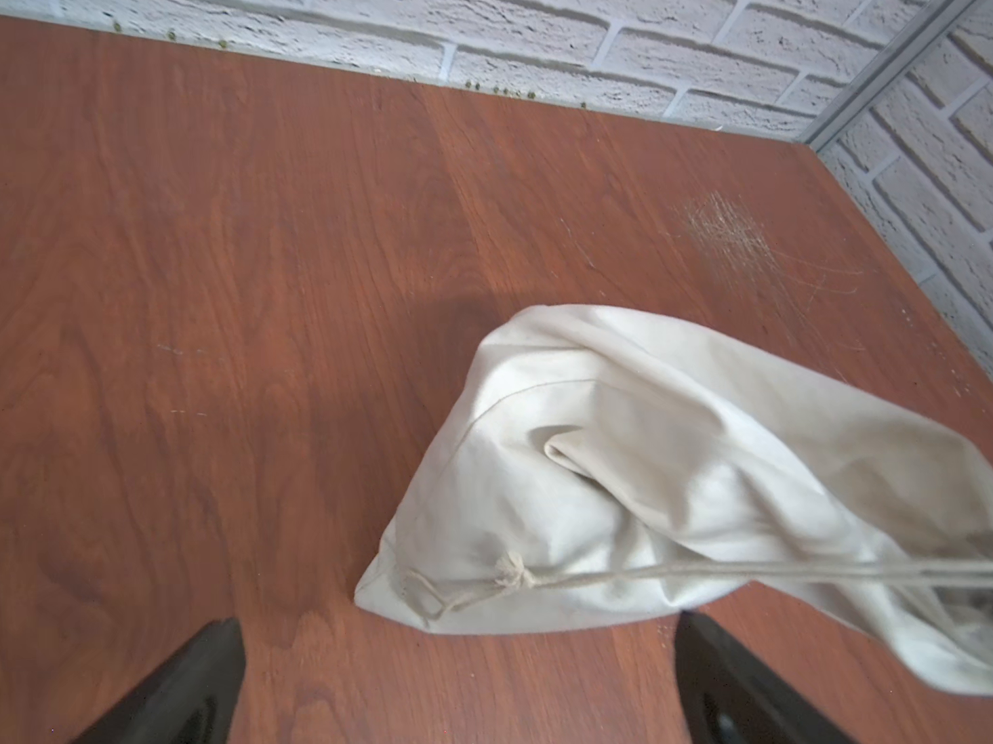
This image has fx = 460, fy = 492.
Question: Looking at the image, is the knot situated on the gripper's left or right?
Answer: right

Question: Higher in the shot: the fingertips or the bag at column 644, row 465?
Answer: The bag at column 644, row 465.

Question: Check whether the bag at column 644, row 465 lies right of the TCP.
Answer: Yes.

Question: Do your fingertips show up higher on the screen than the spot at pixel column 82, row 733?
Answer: Yes.

